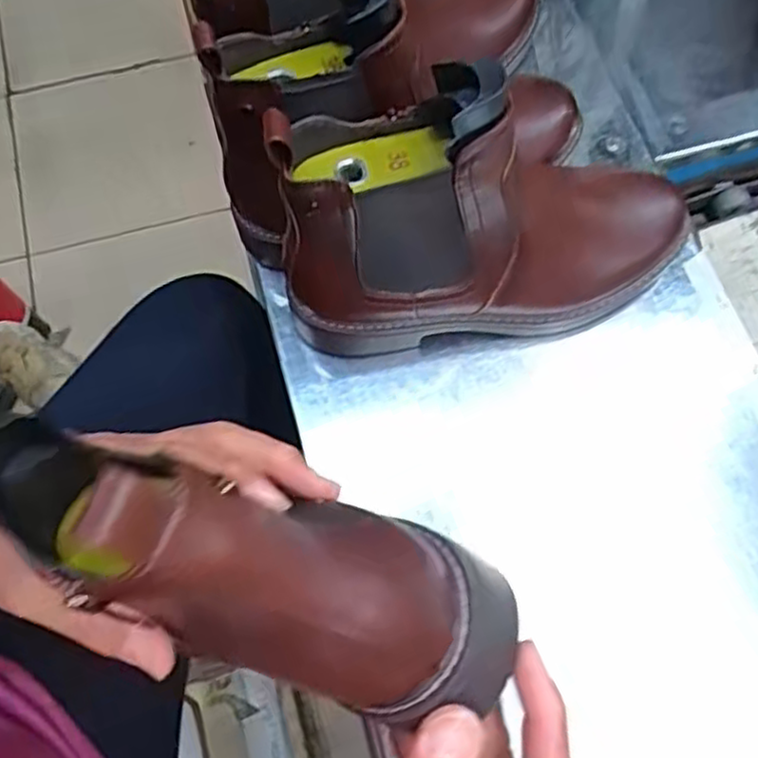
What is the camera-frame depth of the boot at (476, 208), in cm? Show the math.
Opposite edges: (284, 211), (688, 211)
True span parallel to the image plane ≈ 23.4 cm
Span in the image = 688 - 284 = 404 px
Focal length ≈ 710 px
Depth = focal length × true span / span in the image = 710 × 23.4 / 404 = 41.1 cm
